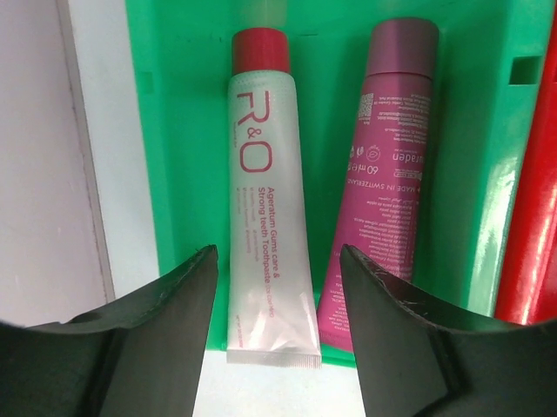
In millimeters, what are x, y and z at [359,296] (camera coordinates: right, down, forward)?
(27, 29, 115)

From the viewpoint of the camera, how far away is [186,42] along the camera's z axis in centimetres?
13.2

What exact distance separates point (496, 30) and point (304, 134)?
9.7 centimetres

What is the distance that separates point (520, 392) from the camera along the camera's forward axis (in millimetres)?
43

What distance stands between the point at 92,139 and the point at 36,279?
4.26 inches

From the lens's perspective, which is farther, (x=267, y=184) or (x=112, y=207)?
(x=112, y=207)

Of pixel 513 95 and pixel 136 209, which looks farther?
pixel 136 209

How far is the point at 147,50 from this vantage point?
0.368ft

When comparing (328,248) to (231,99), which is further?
(328,248)

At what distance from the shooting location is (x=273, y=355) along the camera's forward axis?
0.567 feet

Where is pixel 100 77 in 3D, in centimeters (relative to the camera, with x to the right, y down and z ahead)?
(-11.1, -8.2, 20.7)

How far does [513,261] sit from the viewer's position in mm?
105

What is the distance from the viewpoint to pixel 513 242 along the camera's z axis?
0.343ft

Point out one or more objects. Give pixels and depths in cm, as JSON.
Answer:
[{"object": "pale pink toothpaste tube", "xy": [265, 200], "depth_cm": 15.6}, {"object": "magenta tube", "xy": [383, 174], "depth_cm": 14.3}, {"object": "green bin", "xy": [187, 104], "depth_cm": 13.8}]

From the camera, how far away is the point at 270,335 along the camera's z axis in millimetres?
170

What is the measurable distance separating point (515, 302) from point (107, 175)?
23.0 cm

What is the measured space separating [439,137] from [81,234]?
0.852ft

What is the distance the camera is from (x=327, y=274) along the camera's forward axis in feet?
0.542
